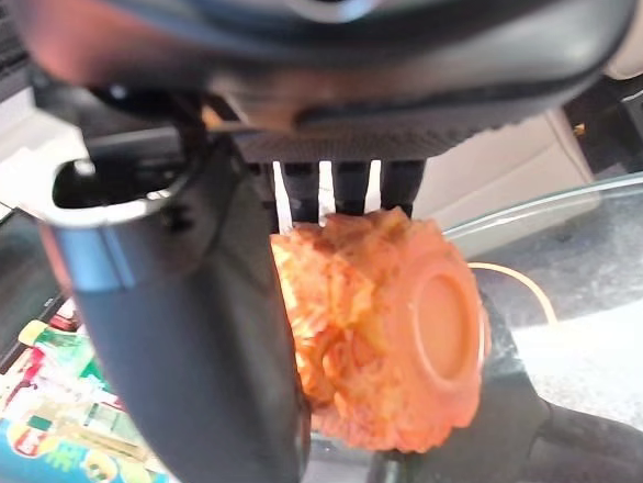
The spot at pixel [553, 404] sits 6.6 inches from the camera.
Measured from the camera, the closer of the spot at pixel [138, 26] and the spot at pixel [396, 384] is the spot at pixel [138, 26].
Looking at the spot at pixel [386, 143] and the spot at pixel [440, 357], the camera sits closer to the spot at pixel [386, 143].
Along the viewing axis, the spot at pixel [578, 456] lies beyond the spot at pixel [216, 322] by 3.8 inches.
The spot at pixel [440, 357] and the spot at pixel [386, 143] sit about 2.9 inches from each other.
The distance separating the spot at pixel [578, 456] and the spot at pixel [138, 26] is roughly 8.5 inches.
